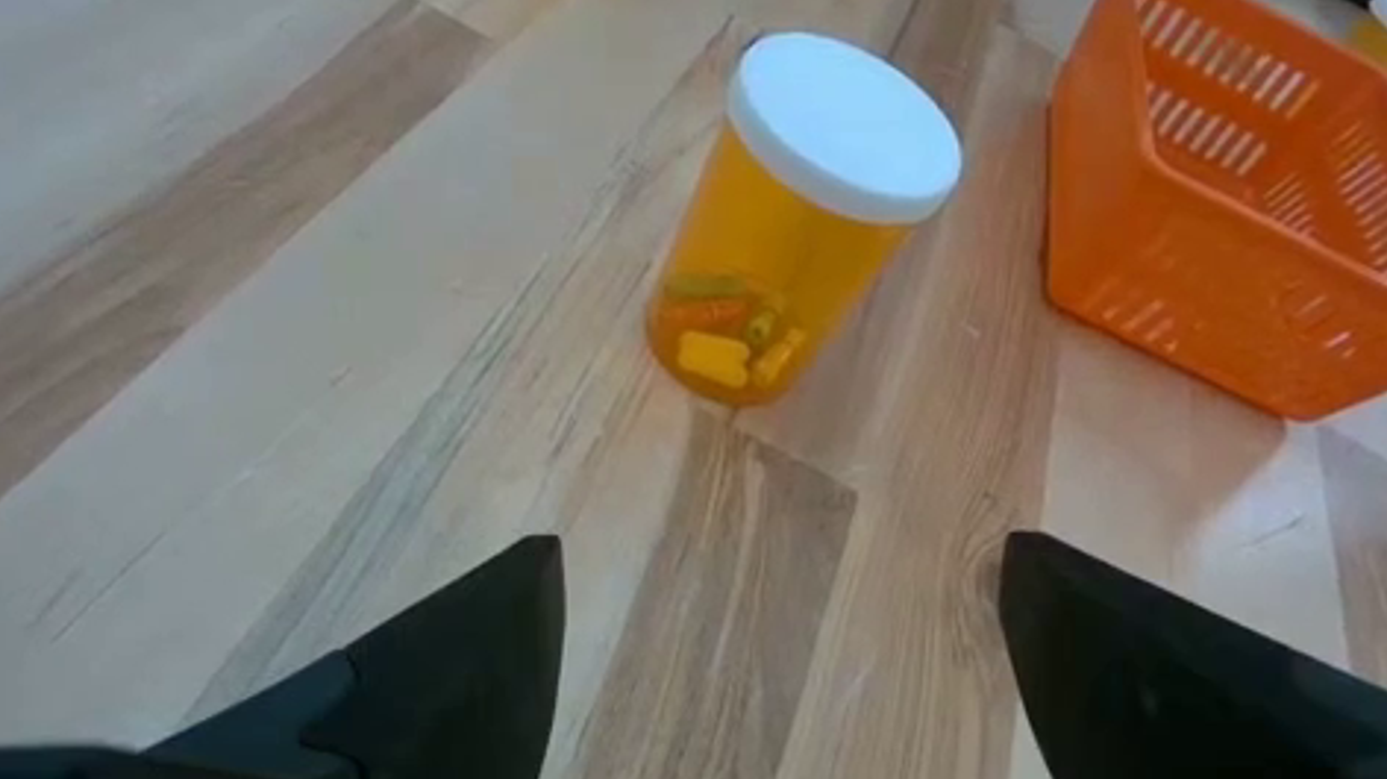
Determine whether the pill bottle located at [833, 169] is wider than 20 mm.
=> yes
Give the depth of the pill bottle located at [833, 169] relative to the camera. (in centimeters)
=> That's 16.1 cm.
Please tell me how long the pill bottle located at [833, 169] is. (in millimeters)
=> 76 mm end to end.
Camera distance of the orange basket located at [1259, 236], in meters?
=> I'd estimate 0.233 m.
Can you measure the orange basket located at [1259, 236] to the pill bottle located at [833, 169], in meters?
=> About 0.135 m apart.
